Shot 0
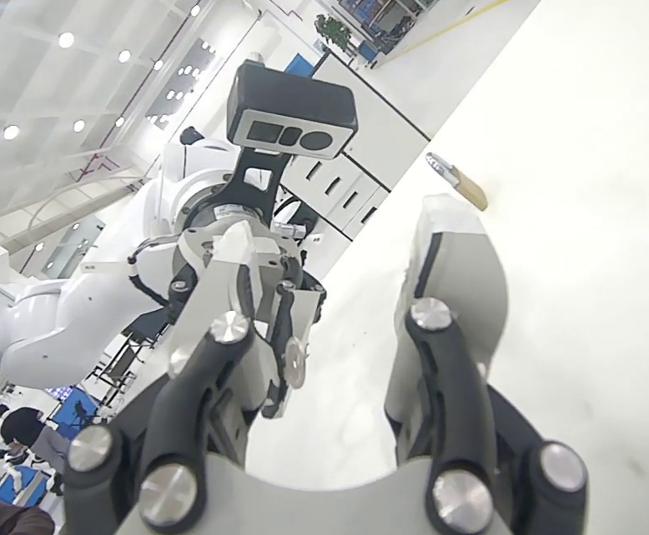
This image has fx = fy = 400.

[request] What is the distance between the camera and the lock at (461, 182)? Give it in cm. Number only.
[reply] 35.4
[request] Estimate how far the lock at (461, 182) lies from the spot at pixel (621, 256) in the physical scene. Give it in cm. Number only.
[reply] 16.0
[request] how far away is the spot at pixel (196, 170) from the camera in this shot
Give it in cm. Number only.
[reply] 31.6
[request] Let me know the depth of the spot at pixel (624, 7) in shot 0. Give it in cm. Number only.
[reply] 33.7
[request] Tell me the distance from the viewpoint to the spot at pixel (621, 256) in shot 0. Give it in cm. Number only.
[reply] 21.4
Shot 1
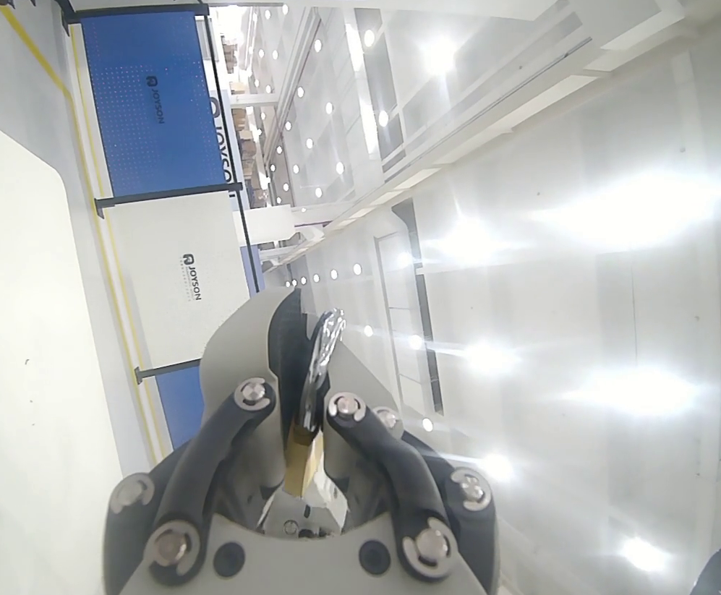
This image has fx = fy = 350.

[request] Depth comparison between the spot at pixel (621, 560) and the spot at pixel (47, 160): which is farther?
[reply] spot at pixel (621, 560)
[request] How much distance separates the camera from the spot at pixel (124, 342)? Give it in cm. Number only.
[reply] 261.1
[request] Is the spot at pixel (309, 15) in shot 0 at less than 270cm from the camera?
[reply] nope
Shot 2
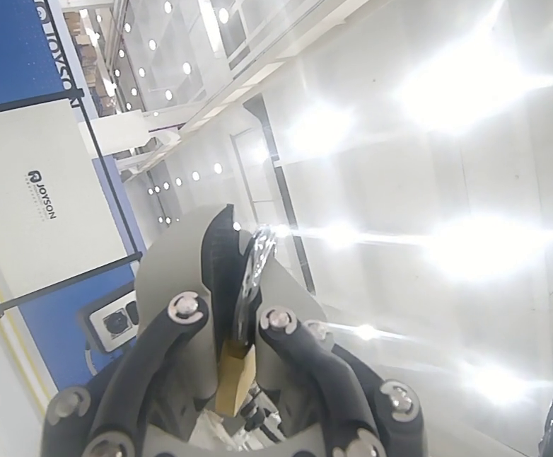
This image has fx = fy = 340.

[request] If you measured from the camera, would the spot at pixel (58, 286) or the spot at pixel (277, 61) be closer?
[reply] spot at pixel (58, 286)
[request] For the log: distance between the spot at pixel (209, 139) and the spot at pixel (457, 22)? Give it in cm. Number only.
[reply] 493.9
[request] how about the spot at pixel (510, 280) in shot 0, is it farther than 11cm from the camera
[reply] yep
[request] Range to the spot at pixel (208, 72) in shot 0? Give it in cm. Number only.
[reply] 557.3
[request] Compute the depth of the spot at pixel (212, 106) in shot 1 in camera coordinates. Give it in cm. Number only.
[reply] 283.6
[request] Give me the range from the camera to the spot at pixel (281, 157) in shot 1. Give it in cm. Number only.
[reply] 770.8
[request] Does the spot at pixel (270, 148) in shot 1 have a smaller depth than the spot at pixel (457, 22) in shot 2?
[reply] nope
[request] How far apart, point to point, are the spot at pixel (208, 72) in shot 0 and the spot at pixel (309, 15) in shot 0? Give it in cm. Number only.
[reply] 167.7
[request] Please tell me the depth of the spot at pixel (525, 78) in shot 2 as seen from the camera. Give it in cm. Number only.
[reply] 283.4
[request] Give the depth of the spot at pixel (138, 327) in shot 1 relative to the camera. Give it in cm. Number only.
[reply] 267.6
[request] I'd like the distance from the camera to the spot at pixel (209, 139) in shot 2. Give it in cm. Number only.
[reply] 699.4
